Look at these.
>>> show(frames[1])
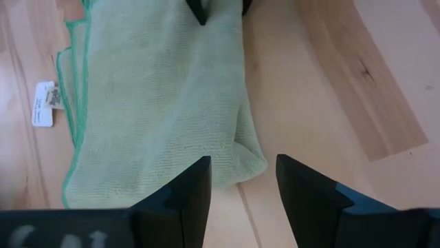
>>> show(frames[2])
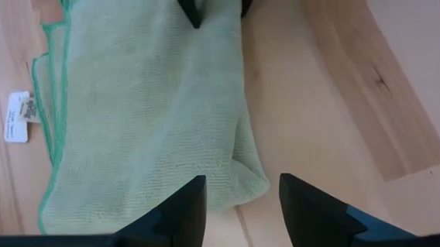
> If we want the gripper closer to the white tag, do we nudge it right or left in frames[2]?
Left
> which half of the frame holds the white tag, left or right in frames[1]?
Left
